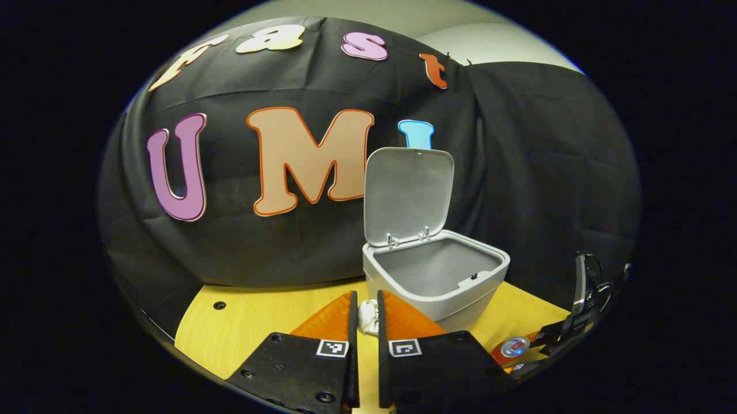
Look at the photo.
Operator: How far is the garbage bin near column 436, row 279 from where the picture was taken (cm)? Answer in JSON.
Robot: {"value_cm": 36.4}
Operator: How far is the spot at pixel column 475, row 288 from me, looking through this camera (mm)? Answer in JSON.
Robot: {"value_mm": 174}
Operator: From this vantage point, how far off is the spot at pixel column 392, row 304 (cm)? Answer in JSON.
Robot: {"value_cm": 11.0}
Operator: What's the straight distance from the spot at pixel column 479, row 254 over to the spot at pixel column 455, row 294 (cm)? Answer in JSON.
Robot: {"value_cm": 14.1}
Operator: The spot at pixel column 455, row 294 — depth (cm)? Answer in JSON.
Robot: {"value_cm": 16.2}
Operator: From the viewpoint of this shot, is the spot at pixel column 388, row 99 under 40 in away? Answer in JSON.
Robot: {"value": true}
